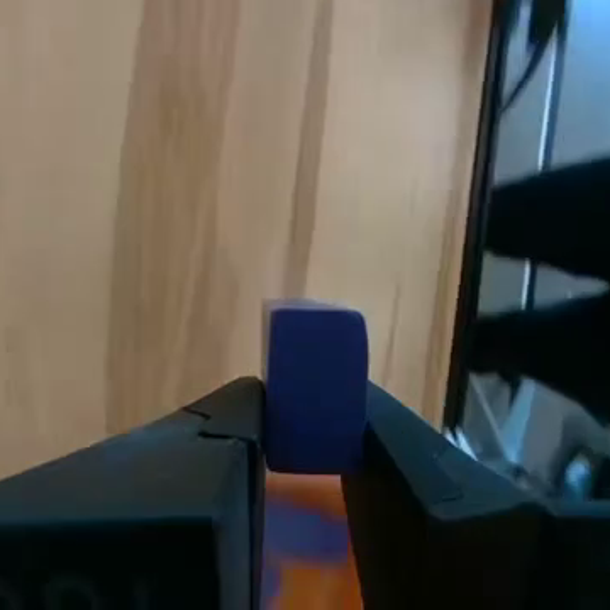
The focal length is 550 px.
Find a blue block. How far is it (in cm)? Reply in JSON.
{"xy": [316, 331], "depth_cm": 8.3}
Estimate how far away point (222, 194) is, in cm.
25.6
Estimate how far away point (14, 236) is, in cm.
20.7
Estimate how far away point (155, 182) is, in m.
0.237
